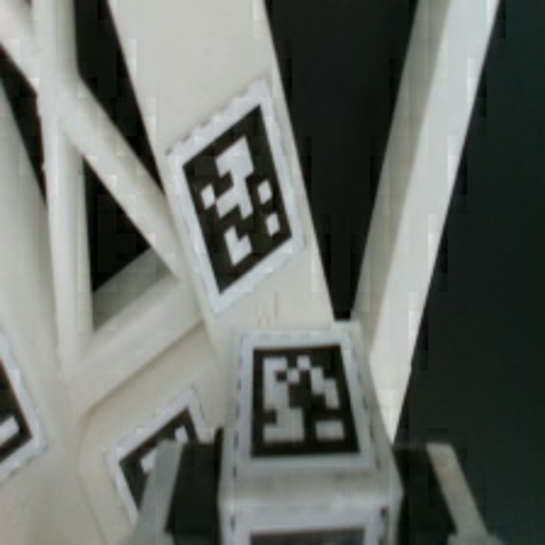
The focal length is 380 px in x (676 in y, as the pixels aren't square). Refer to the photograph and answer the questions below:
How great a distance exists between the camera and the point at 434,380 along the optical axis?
0.696 feet

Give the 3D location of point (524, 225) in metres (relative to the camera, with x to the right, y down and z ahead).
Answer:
(0.130, -0.013, 0.202)

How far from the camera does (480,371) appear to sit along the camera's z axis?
21.5 centimetres

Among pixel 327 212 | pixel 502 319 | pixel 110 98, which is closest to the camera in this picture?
pixel 110 98

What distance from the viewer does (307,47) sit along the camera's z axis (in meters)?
0.170

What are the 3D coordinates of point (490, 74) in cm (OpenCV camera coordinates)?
(10.3, -5.2, 18.5)

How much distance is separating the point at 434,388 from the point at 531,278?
0.061 m

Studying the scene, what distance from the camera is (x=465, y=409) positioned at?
0.218m

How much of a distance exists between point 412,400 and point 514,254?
6.9cm

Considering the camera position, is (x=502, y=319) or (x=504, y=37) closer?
(x=504, y=37)

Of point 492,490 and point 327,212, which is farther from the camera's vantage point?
point 492,490

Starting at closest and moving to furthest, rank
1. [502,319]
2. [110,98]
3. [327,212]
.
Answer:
[110,98], [327,212], [502,319]

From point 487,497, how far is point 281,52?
0.629ft

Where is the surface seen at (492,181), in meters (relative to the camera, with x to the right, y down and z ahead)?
(0.109, -0.025, 0.195)

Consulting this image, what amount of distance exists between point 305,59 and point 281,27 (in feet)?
0.043

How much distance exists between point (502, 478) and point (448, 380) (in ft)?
0.184

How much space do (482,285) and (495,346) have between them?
2.3 centimetres

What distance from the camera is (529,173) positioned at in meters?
0.196

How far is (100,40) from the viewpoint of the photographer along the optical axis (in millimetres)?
158

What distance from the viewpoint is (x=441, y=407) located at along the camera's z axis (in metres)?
0.216

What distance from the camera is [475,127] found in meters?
0.189

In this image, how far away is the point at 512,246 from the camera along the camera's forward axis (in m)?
0.203

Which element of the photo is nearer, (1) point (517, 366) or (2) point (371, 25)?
(2) point (371, 25)
